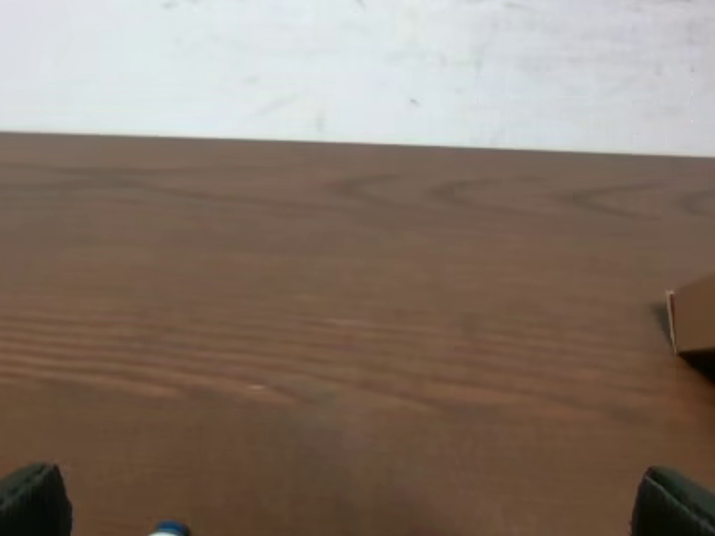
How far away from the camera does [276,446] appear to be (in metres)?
0.286

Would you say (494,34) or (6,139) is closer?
(494,34)

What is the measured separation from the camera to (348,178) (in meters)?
0.529

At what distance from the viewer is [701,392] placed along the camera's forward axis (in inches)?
12.73

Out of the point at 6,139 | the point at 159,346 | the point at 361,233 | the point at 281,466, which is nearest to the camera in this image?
the point at 281,466

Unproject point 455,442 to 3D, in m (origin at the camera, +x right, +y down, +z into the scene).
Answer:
(0.047, 0.085, 0.291)

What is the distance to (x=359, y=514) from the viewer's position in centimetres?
25.7

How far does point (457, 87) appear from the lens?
0.530 metres

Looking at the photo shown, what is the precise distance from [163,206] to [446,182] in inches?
9.44

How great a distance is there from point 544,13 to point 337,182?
215 mm

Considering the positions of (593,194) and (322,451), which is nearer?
(322,451)

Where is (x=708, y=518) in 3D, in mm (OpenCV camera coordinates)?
(45, 32, 76)

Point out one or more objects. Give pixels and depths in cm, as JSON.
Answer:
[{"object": "blue cap", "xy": [172, 529], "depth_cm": 23.4}]

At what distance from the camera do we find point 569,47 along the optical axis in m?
0.507

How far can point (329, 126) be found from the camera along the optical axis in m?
0.561

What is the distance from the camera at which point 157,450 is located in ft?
0.930

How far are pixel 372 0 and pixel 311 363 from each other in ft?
1.040

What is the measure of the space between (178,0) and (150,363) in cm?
33.5
